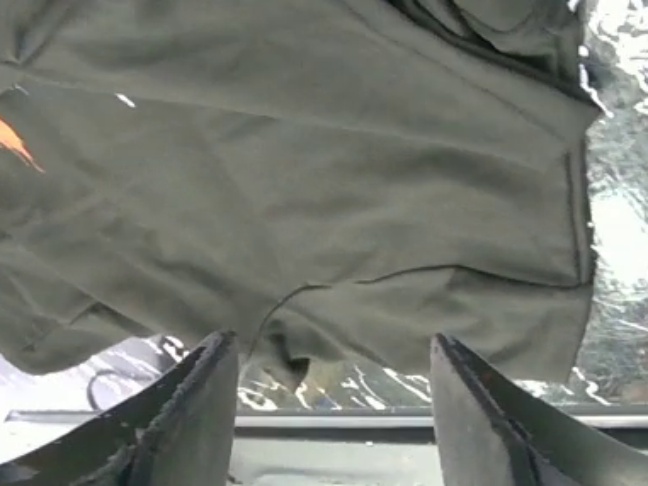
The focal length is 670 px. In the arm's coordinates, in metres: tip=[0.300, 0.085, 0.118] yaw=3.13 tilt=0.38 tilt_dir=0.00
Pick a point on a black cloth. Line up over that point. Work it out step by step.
Black cloth: pixel (341, 174)
Spot straight below the gripper: (449, 97)
Offset right in the picture ≈ -0.037 m
Offset up in the picture ≈ -0.047 m
Picture right, in the arm's axes = (cos(yaw), sin(yaw)) = (cos(3.13), sin(3.13)) = (-1.000, 0.012)
Picture up, in the arm's axes = (-sin(yaw), cos(yaw)) = (-0.012, -1.000)
Move = offset right × picture right + offset up × picture up = -0.037 × (-1.000, 0.012) + (-0.047) × (-0.012, -1.000) = (0.038, 0.047) m
Target = tip + move = (0.300, 0.085) + (0.038, 0.047) = (0.338, 0.132) m
Distance to move = √(0.038² + 0.047²) = 0.060 m
Lined up before the move (within 0.02 m)? 0.060 ≥ 0.02, so no
